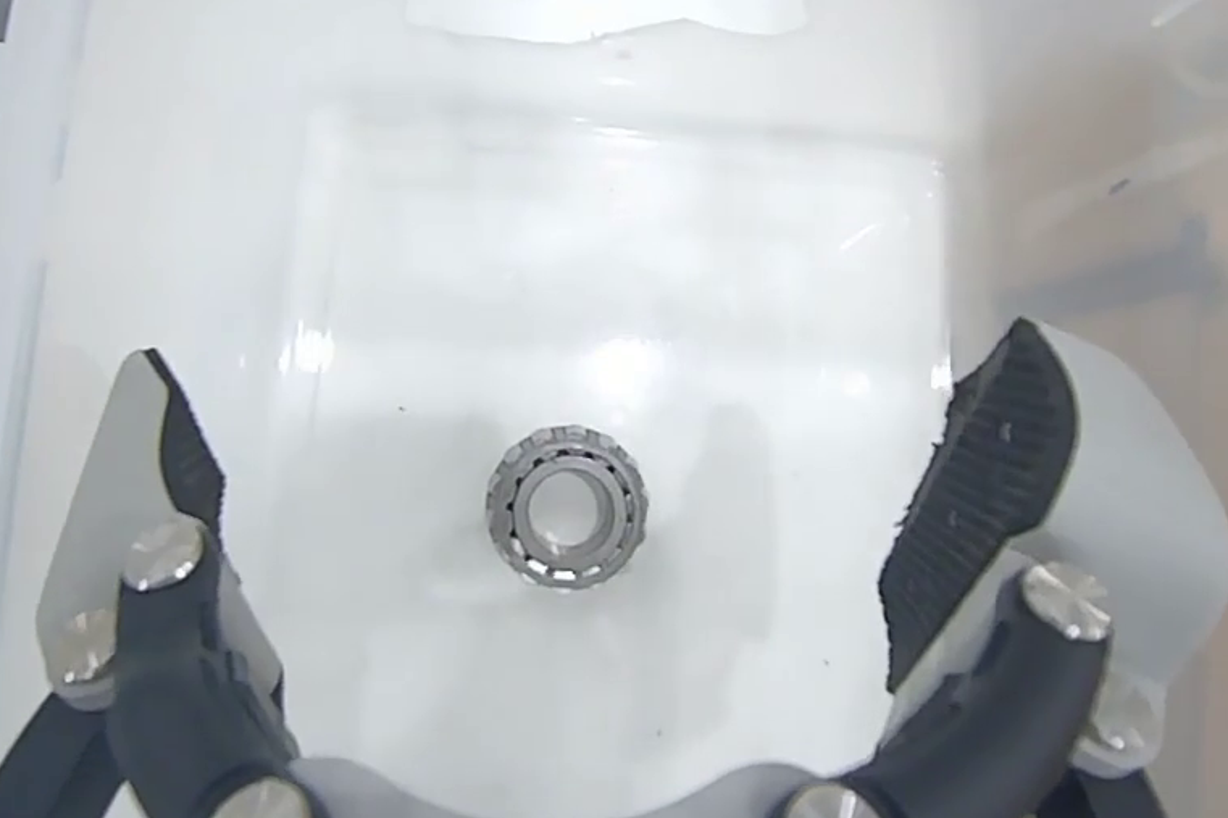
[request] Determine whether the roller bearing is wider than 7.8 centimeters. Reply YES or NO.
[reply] NO.
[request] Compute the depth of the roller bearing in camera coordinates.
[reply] Around 17.9 centimeters.
